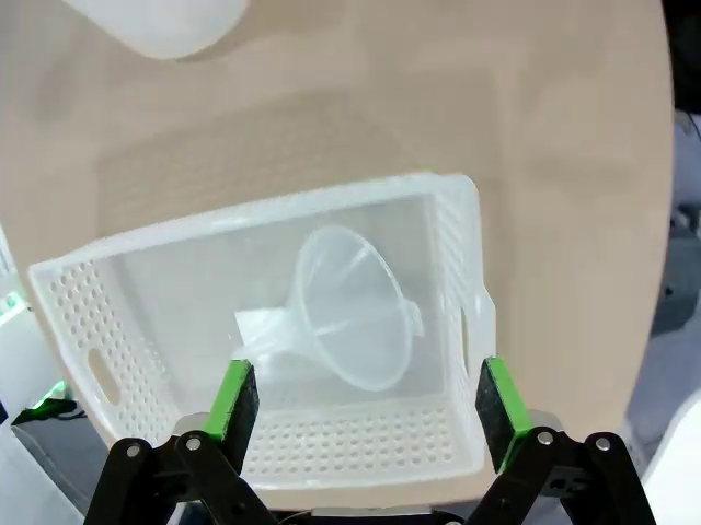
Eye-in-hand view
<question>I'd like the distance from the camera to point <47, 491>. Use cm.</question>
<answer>173.5 cm.</answer>
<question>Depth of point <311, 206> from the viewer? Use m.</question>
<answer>0.188 m.</answer>
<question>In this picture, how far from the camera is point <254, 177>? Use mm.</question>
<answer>257 mm.</answer>
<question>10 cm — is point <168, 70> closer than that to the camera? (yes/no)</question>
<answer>No.</answer>
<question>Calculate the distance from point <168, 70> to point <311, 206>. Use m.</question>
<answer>0.154 m.</answer>
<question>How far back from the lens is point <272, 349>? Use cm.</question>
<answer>31.1 cm.</answer>
